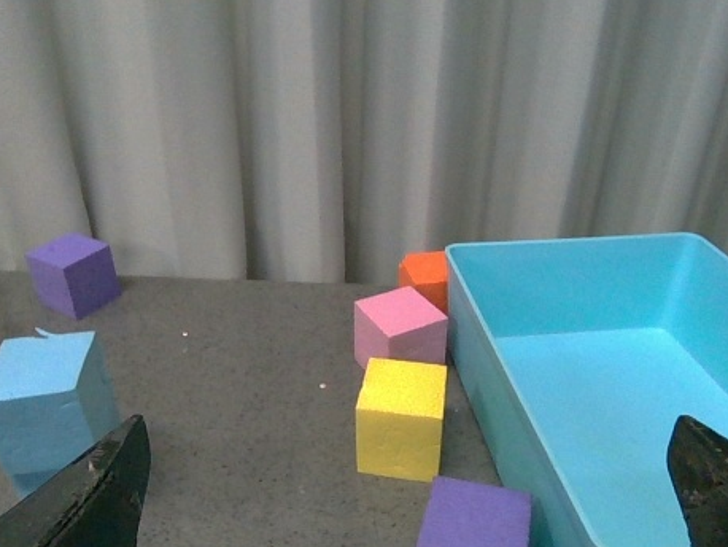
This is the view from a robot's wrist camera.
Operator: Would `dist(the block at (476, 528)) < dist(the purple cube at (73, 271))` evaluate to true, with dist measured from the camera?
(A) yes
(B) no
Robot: (A)
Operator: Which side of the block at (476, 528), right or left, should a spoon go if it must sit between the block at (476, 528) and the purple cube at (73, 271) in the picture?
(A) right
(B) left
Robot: (B)
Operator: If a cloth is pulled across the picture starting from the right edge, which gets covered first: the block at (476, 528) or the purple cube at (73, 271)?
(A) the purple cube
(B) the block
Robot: (B)
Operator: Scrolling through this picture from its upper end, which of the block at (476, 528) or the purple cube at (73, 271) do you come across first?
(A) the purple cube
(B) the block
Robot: (A)
